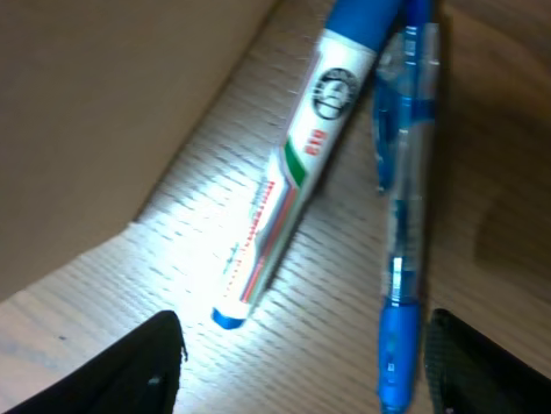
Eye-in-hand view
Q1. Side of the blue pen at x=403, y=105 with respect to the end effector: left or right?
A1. right

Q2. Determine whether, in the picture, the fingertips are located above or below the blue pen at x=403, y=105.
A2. below

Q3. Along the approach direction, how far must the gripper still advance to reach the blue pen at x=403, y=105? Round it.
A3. 1 inch

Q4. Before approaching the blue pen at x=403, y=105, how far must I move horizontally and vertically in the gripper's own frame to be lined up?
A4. right: 2.6 cm; up: 5.4 cm

